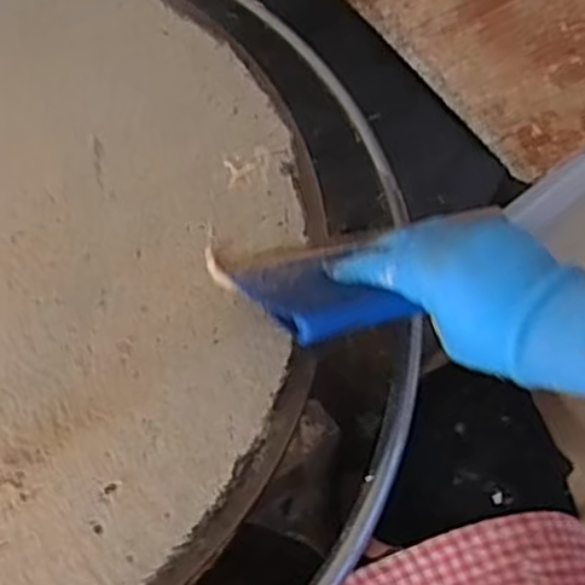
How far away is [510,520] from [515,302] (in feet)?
0.749

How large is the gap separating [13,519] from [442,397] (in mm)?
328

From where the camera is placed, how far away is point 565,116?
0.676m

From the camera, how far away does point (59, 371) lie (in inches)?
20.73

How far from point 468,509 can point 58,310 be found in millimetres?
321

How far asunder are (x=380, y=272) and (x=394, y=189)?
0.642ft

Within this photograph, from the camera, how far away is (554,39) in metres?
0.713

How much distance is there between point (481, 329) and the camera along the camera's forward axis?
43.4cm

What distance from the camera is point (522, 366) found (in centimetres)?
42.4

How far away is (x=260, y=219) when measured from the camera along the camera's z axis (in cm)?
58.5

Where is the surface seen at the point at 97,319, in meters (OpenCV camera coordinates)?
(-0.129, 0.018, 0.543)

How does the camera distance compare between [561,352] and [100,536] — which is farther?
[100,536]

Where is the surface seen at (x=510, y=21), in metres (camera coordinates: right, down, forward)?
(0.180, -0.226, 0.715)

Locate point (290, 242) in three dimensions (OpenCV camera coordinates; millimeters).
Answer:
(-2, -35, 580)

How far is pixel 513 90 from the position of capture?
68.3 centimetres

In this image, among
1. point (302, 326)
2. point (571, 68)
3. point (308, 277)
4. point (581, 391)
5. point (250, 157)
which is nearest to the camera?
point (581, 391)

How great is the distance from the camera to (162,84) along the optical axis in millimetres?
632

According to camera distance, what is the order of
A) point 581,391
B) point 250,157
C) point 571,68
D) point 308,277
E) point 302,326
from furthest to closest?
1. point 571,68
2. point 250,157
3. point 308,277
4. point 302,326
5. point 581,391

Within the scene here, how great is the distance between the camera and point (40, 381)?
20.58 inches

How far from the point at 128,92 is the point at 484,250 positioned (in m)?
0.313

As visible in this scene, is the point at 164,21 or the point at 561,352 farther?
the point at 164,21

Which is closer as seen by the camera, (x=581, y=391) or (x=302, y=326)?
(x=581, y=391)

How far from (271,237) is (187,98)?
0.440 ft
